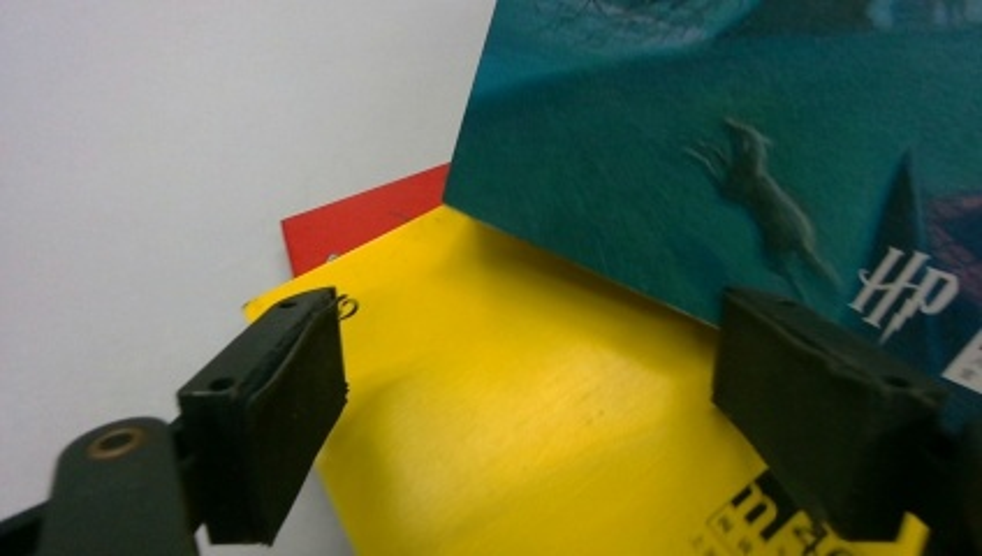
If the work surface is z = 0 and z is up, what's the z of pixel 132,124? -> approx. 0.0 cm
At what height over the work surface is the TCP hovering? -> approx. 3.3 cm
